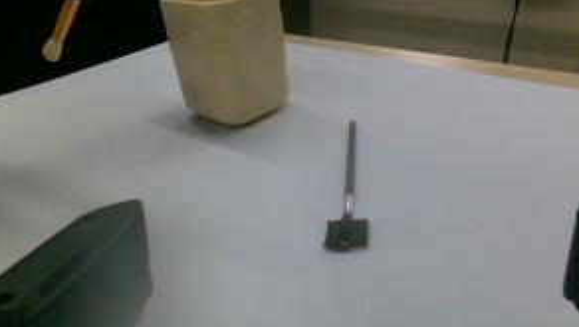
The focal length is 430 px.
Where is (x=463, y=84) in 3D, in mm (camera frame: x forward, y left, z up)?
(427, -175, 80)

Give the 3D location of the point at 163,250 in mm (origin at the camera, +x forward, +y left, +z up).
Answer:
(263, 75, -53)

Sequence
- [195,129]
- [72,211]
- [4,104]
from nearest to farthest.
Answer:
[72,211]
[195,129]
[4,104]

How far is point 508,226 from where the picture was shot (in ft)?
0.80

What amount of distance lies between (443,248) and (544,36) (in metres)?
1.35

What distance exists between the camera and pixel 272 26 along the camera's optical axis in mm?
378

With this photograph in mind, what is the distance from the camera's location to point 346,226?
256mm

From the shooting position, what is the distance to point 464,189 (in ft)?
0.92

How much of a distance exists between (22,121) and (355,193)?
379 mm

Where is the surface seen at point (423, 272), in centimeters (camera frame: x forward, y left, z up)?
(22.1, -7.1, -5.8)

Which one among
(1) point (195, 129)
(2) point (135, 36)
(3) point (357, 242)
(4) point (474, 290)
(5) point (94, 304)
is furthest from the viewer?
(2) point (135, 36)

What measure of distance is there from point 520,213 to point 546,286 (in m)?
0.06

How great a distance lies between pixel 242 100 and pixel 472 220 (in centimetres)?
21.9

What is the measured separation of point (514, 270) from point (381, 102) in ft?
0.76

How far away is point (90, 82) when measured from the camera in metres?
0.56

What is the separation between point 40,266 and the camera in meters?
0.06

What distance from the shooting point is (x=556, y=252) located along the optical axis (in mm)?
220

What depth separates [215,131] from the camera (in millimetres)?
398

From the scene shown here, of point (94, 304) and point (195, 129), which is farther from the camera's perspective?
point (195, 129)

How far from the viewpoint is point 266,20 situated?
371 millimetres

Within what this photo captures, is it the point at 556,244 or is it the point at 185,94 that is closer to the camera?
the point at 556,244

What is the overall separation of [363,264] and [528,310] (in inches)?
3.27

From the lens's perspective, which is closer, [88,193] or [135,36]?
[88,193]
